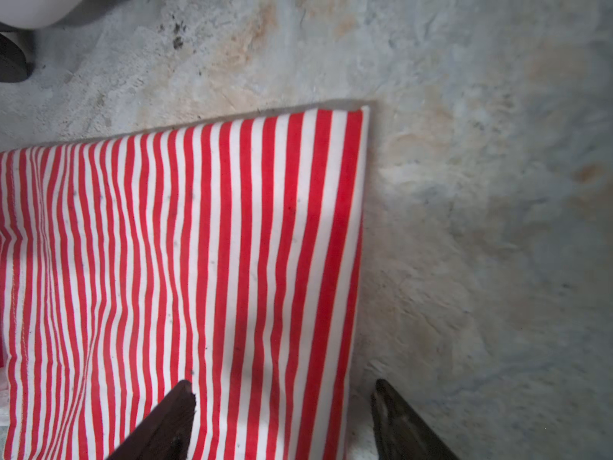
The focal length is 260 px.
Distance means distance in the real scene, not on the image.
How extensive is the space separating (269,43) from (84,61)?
0.122 m

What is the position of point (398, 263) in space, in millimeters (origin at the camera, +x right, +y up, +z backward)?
(32, -11, -95)

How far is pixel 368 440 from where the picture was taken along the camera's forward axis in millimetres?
99

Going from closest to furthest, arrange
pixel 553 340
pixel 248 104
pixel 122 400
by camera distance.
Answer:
pixel 553 340, pixel 248 104, pixel 122 400

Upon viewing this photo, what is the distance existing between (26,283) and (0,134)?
11.1 cm

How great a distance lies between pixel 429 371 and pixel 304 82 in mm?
109

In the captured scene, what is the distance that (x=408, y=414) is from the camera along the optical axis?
73mm

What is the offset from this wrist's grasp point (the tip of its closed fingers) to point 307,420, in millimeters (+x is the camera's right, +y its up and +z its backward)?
(12, -15, -9)

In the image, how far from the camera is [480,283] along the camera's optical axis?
3.46 inches

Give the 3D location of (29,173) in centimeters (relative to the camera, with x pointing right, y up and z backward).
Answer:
(-18.7, 3.6, -15.6)

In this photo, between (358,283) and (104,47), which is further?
(104,47)

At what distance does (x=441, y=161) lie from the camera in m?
0.091

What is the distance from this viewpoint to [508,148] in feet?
0.281

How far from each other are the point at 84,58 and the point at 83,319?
14.6 centimetres

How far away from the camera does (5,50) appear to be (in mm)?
143

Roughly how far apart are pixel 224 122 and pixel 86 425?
19.5cm

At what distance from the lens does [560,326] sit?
82mm

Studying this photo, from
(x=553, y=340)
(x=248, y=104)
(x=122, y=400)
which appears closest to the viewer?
(x=553, y=340)

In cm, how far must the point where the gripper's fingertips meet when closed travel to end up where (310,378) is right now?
1.7

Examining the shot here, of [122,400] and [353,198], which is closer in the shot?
[353,198]

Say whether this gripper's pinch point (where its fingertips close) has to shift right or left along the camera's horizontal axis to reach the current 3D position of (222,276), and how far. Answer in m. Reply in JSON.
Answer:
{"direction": "left", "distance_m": 0.026}

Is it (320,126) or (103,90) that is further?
(103,90)

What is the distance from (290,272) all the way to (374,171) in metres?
0.047

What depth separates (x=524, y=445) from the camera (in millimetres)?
85

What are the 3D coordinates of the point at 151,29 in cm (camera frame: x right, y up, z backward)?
(-7.8, 9.3, -12.7)

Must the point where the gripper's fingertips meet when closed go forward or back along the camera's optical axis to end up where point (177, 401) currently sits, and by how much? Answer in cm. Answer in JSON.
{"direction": "back", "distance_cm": 1.9}

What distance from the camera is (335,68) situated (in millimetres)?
100
